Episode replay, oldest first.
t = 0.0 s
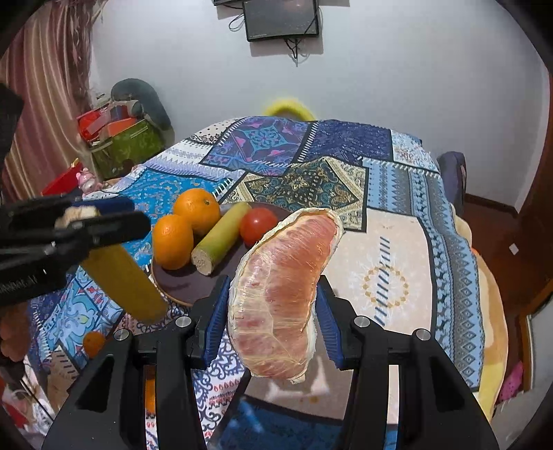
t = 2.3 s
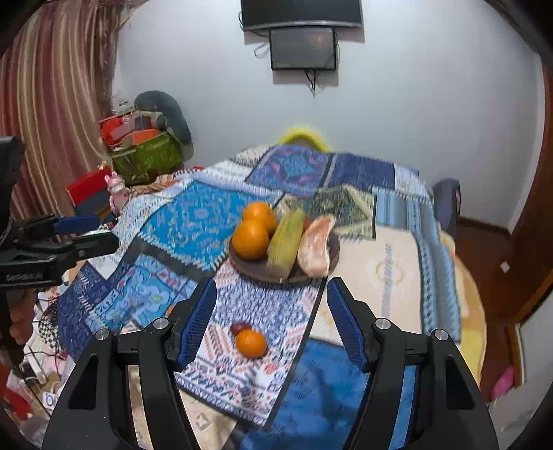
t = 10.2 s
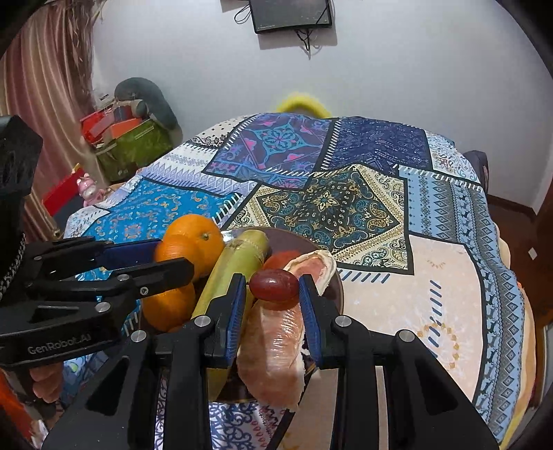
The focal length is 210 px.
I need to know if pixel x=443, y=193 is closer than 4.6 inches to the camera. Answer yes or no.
no
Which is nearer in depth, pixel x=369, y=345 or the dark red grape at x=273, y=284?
pixel x=369, y=345
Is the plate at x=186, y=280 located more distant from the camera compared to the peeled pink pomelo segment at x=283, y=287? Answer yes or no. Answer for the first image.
yes
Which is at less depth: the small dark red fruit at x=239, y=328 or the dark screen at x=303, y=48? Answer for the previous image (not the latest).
the small dark red fruit
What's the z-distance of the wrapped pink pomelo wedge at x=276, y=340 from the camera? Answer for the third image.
4.5 inches
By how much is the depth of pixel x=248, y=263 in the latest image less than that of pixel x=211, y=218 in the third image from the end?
5.1 inches
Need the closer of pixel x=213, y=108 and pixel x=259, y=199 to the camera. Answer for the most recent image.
pixel x=259, y=199
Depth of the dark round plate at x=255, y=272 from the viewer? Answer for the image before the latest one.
12.6 inches
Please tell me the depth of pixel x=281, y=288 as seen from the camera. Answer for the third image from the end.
3.9 inches
